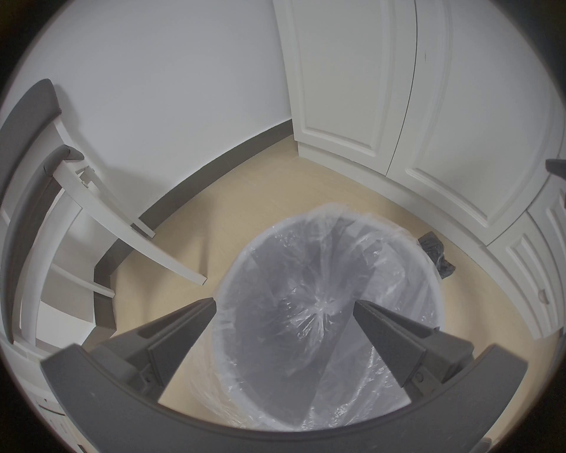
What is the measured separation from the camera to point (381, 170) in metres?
0.409

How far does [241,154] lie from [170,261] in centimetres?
59.5

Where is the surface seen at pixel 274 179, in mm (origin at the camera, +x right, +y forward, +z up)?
(-33, 607, 193)

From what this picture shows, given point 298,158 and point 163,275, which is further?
point 298,158

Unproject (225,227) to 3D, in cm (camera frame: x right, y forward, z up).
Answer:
(-19.8, 50.0, -0.5)

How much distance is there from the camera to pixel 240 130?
614 millimetres

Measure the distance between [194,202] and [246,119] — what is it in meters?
0.441

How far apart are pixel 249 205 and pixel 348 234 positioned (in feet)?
1.409

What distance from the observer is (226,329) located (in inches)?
4.89

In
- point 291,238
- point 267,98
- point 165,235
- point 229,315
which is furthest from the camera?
point 267,98

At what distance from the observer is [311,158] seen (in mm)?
634

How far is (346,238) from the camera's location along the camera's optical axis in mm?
174

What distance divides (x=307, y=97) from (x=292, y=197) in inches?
13.98

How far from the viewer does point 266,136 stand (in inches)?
28.59

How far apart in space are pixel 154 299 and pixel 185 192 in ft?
1.457

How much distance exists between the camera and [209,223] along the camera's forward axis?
52.2 centimetres

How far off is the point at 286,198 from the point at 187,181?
432mm

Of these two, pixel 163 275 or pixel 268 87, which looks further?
pixel 268 87

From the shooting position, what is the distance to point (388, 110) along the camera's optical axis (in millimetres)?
273

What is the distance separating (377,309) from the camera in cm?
6.9

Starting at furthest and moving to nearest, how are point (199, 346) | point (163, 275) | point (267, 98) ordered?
point (267, 98) > point (163, 275) > point (199, 346)

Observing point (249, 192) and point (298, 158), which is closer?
point (249, 192)

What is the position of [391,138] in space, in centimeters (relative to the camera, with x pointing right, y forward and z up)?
(29.3, 32.0, 23.8)
